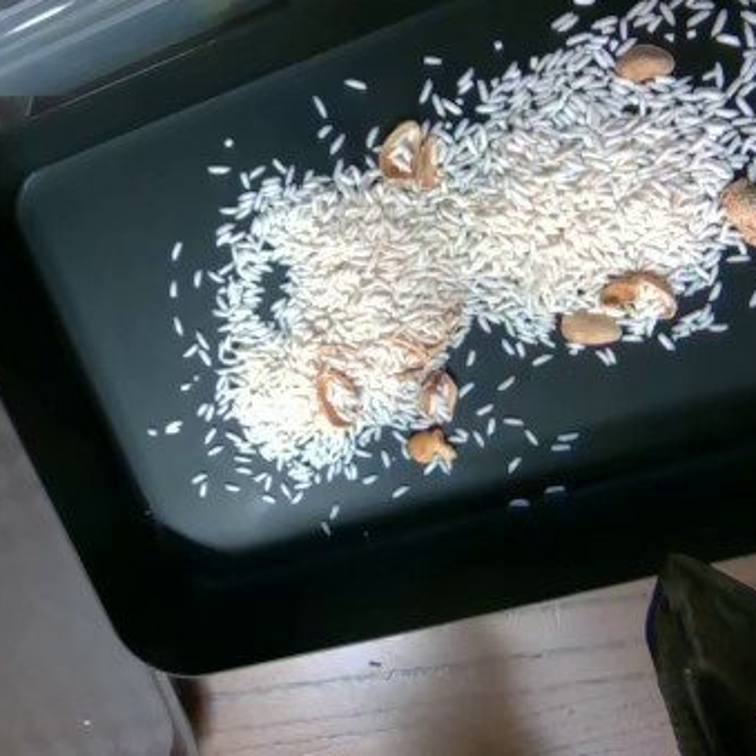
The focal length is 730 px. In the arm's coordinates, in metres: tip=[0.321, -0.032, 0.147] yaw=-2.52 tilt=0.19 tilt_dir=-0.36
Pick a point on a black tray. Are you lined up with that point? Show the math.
Black tray: pixel (79, 288)
Where the gripper would land: (336, 334)
Gap right in the image ≈ -0.089 m
Gap up in the image ≈ 0.012 m
Image right, in the arm's axes = (cos(yaw), sin(yaw)) = (cos(-2.52), sin(-2.52)) = (-0.813, -0.582)
Image up, in the arm's axes = (-sin(yaw), cos(yaw)) = (0.582, -0.813)
Move = gap right × image right + gap up × image up = -0.089 × (-0.813, -0.582) + 0.012 × (0.582, -0.813) = (0.079, 0.042) m
Goal = tip + move = (0.321, -0.032) + (0.079, 0.042) = (0.400, 0.010) m
Distance to move = √(0.079² + 0.042²) = 0.089 m
Lined up (within 0.02 m)? 0.089 ≥ 0.02, so no
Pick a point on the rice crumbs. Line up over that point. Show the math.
Rice crumbs: pixel (514, 244)
Where the gripper would land: (336, 334)
Gap right in the image ≈ 0.056 m
Gap up in the image ≈ 0.031 m
Image right, in the arm's axes = (cos(yaw), sin(yaw)) = (cos(-2.52), sin(-2.52)) = (-0.813, -0.582)
Image up, in the arm's axes = (-sin(yaw), cos(yaw)) = (0.582, -0.813)
Move = gap right × image right + gap up × image up = 0.056 × (-0.813, -0.582) + 0.031 × (0.582, -0.813) = (-0.027, -0.058) m
Goal = tip + move = (0.321, -0.032) + (-0.027, -0.058) = (0.294, -0.090) m
Distance to move = √((-0.027)² + (-0.058)²) = 0.064 m
Already lined up (within 0.02 m)? 0.064 ≥ 0.02, so no
